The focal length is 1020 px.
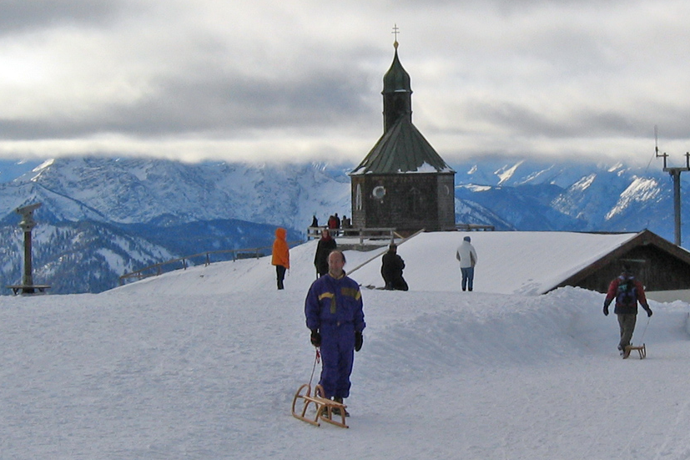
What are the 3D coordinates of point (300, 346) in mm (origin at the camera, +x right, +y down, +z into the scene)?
(-759, 2091, 18701)

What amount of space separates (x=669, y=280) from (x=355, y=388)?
1072 inches

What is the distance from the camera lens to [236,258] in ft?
213

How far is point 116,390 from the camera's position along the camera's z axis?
15.5 meters

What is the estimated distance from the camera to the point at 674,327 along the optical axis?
26.6 meters

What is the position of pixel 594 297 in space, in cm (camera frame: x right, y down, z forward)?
(648, 177, 2606)

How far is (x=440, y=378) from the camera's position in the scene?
18049mm

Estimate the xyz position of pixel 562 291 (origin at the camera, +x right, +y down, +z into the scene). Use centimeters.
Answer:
(559, 160, 2584)

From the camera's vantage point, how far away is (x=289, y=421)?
566 inches

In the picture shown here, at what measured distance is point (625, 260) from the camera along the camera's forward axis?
38.6 m

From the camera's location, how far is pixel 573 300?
993 inches

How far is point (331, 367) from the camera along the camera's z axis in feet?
46.8

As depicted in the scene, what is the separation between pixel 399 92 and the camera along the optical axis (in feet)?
251
